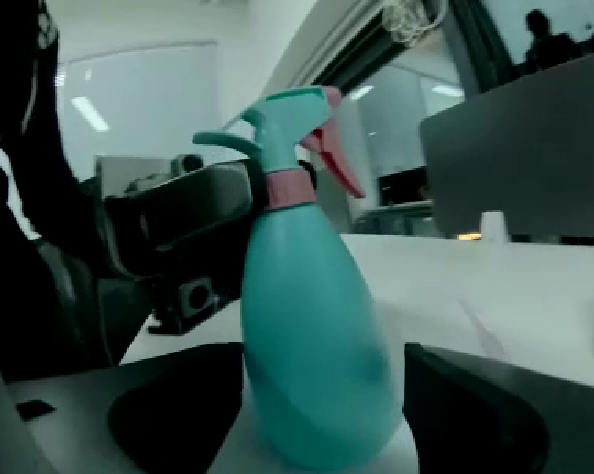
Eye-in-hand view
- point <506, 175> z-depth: 28.2cm.
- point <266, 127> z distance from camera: 9.3cm.
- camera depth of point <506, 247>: 30.0cm.
